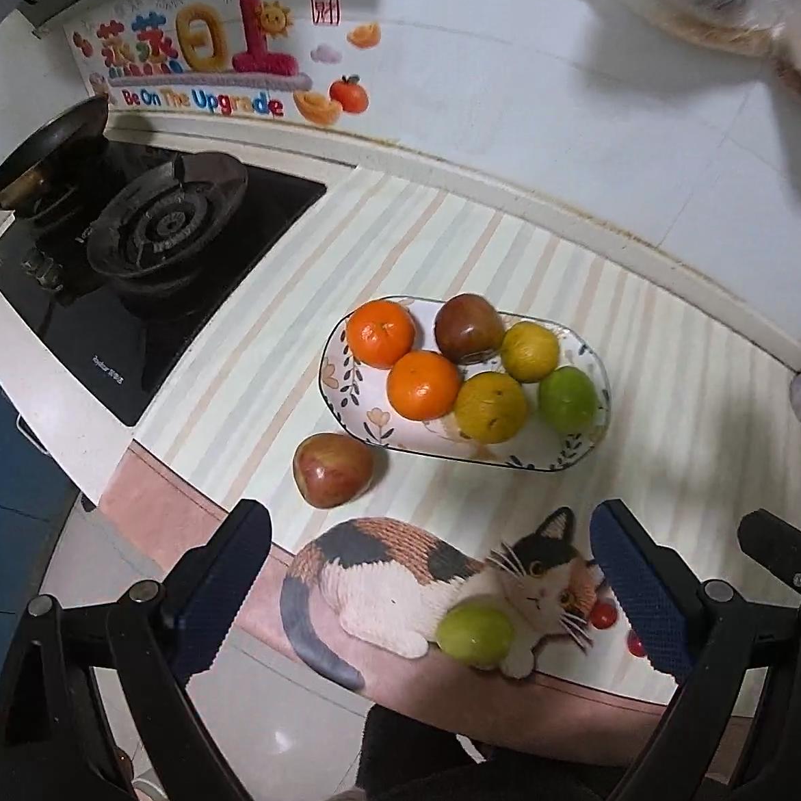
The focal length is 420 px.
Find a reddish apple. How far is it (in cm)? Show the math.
Location: (332, 466)
Endpoints: (293, 470), (373, 470)
Size in the image = 373 − 293 = 80 px
Real size ≈ 6.3 cm
Distance = focal length × real size / size in the image = 420 × 6.3 / 80 = 33.1 cm
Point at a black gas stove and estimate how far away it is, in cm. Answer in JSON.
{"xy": [115, 265], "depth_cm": 41.4}
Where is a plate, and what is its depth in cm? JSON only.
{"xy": [355, 389], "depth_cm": 38.9}
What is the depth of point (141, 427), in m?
0.367
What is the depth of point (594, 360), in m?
0.398
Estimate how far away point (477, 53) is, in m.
0.342
